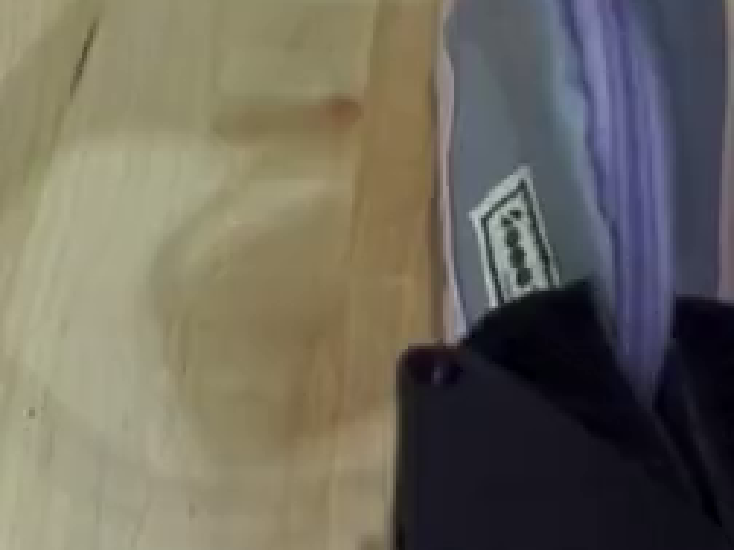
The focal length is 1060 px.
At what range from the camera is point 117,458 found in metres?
0.273

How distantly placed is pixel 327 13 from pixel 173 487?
0.528 feet

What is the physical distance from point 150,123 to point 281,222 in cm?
5.4

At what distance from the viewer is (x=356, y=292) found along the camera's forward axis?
0.295 meters

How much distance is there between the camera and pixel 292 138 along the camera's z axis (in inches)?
12.59

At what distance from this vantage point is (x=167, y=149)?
0.318 meters

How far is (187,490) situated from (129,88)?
130 mm

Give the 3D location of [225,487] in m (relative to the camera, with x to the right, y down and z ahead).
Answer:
(-0.035, 0.053, 0.269)

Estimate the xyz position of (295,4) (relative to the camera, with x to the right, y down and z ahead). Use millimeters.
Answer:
(-23, -89, 345)

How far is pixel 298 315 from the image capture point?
11.48 inches

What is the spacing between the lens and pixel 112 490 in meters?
0.269

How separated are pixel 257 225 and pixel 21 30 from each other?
0.355ft

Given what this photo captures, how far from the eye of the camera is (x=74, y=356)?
28.6cm

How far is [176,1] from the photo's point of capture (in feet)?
1.136

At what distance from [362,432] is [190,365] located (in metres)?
0.049

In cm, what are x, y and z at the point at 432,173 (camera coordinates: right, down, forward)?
(2.0, -3.0, 31.4)

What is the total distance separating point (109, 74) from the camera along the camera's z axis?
33.2cm

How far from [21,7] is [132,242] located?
0.329 ft
